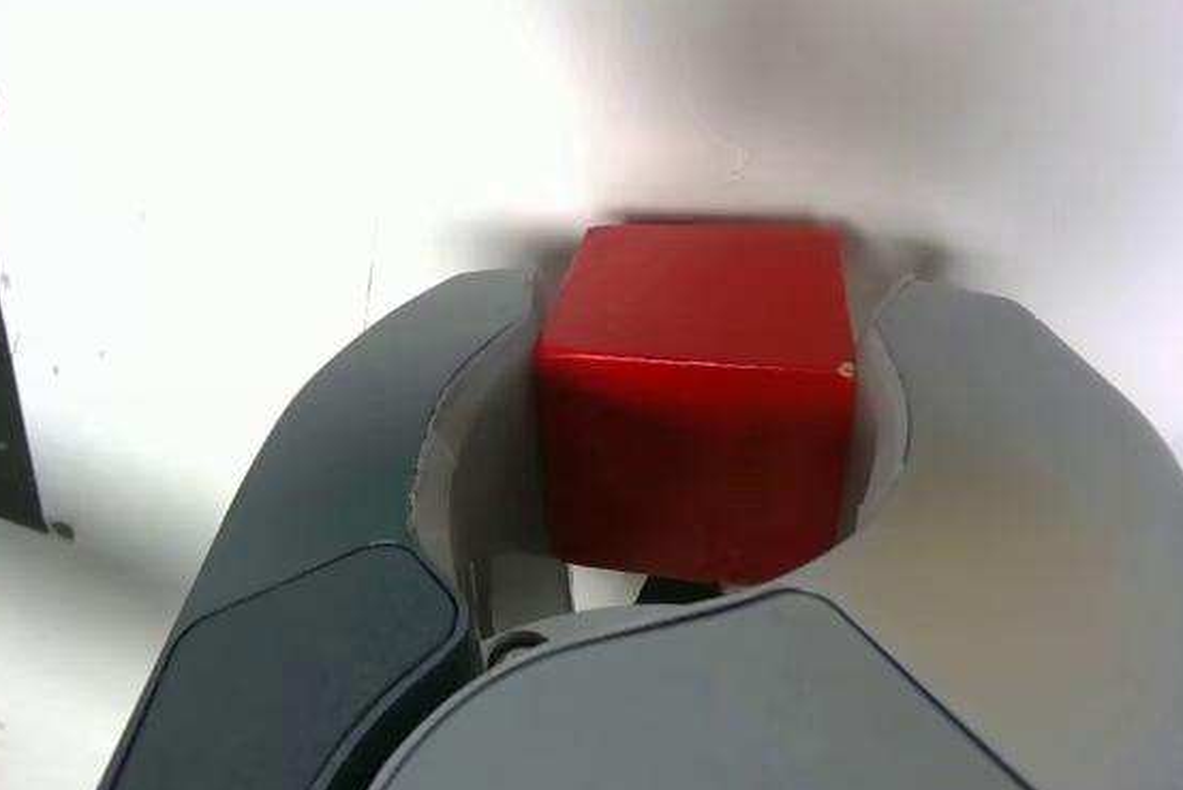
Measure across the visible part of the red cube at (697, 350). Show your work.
True size ≈ 5.7 cm
Edge pixels: (697, 219), (697, 579)
Size in the image = 579 - 219 = 360 px
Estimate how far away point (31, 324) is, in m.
0.20
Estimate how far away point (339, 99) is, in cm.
15.3
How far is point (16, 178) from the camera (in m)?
0.18
